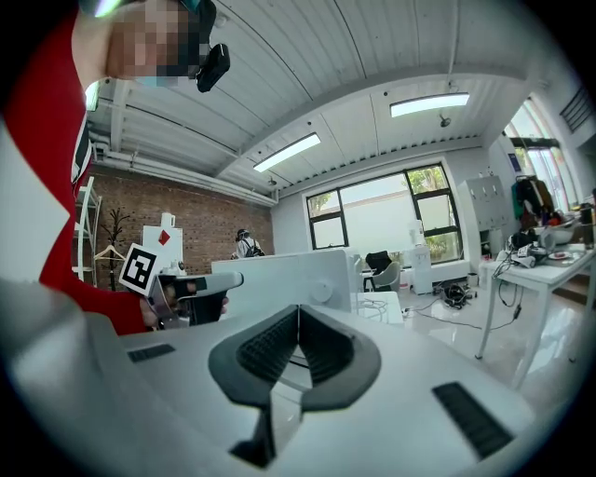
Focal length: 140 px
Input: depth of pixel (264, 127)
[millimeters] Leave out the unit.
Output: 1648
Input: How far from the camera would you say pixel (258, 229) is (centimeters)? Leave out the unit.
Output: 358.7
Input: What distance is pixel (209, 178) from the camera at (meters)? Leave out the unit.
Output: 2.230
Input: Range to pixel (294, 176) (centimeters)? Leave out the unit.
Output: 294.9
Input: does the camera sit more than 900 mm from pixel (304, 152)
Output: Yes.
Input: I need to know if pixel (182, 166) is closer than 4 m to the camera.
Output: Yes.
